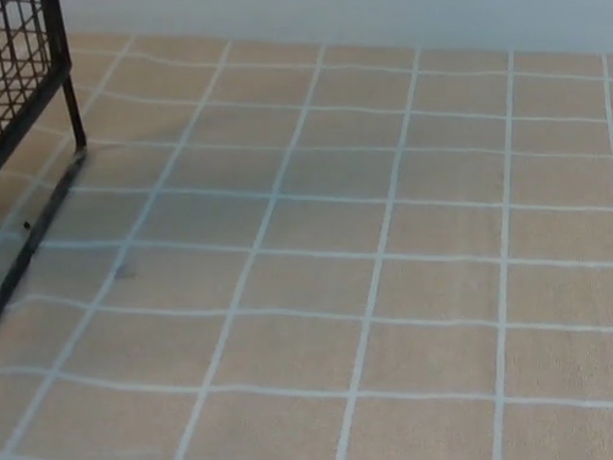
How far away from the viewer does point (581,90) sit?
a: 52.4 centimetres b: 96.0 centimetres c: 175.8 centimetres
a
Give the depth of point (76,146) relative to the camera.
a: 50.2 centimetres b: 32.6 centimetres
a
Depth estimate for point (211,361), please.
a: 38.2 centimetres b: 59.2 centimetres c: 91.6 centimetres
a
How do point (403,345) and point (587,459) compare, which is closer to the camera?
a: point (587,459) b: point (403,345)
a
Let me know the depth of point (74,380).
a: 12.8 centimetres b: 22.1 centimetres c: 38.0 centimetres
c
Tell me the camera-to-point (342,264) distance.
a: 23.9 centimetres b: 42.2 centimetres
b
